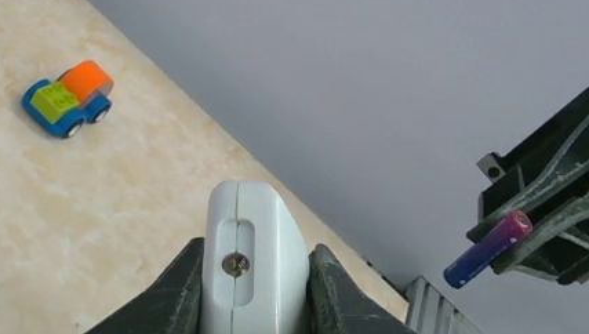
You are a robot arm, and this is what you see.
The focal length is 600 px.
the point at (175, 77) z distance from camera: 875 mm.
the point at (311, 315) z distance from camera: 116 mm.
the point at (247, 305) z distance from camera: 104 mm.
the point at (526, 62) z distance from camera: 735 mm.
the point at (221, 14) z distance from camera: 817 mm.
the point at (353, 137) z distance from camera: 833 mm.
